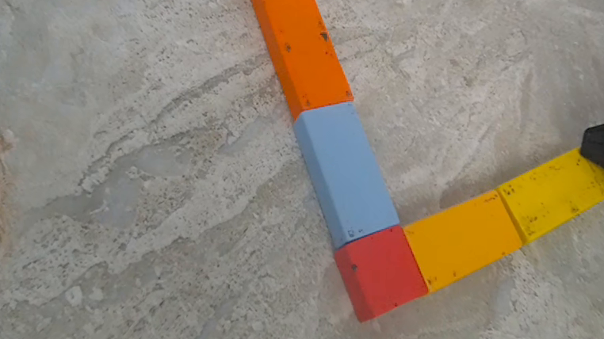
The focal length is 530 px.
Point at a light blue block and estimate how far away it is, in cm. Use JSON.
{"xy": [332, 139], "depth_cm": 24.7}
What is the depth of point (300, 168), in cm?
25.1
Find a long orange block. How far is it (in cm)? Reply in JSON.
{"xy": [306, 63], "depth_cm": 26.0}
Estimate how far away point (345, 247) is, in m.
0.228
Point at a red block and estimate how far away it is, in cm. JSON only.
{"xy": [380, 272], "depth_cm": 22.8}
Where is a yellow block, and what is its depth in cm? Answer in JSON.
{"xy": [470, 235], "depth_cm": 25.2}
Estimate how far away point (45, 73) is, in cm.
22.8
